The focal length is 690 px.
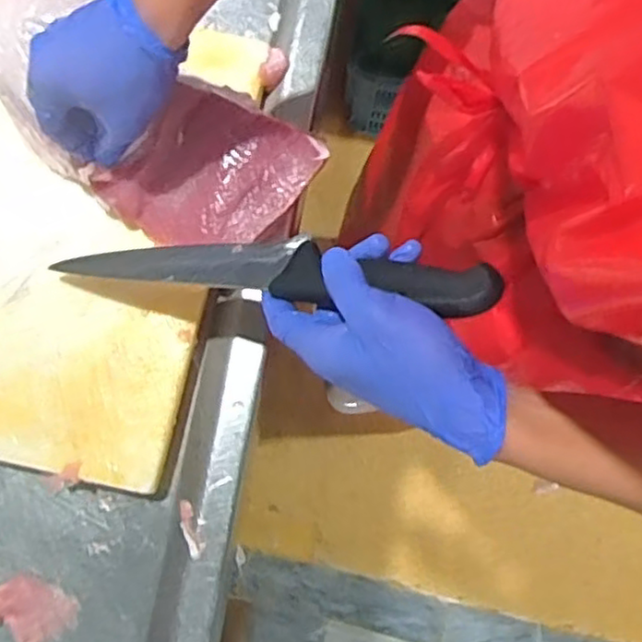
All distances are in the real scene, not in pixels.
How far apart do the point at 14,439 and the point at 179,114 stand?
27.8 cm

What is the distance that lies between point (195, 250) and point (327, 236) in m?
0.984

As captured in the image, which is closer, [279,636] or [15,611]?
[15,611]

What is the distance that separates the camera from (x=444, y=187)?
485mm

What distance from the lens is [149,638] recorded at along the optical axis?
0.522 metres

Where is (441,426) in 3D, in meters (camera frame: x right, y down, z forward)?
(0.064, 0.056, 0.363)

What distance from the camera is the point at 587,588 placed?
137.6 centimetres

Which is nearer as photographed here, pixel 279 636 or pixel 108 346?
pixel 108 346

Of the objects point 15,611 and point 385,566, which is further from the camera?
point 385,566

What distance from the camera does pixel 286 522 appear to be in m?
1.370

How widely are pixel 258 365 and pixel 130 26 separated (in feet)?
0.832

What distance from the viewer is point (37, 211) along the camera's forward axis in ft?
1.826

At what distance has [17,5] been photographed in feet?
1.714

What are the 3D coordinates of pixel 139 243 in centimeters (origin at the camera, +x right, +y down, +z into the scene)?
(-14.6, -6.3, 55.1)

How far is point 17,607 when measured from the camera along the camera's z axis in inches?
20.80

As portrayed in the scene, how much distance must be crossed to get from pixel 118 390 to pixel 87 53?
242mm

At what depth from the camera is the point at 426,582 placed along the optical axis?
1.371 m

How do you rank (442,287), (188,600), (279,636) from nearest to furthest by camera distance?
(442,287) → (188,600) → (279,636)

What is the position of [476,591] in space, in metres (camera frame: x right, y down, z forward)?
(0.310, 0.539, 1.366)

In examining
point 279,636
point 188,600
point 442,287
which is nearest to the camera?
point 442,287

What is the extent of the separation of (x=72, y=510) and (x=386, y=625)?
99.8 centimetres

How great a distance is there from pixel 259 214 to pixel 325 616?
1075mm

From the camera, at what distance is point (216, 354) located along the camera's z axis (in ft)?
1.809
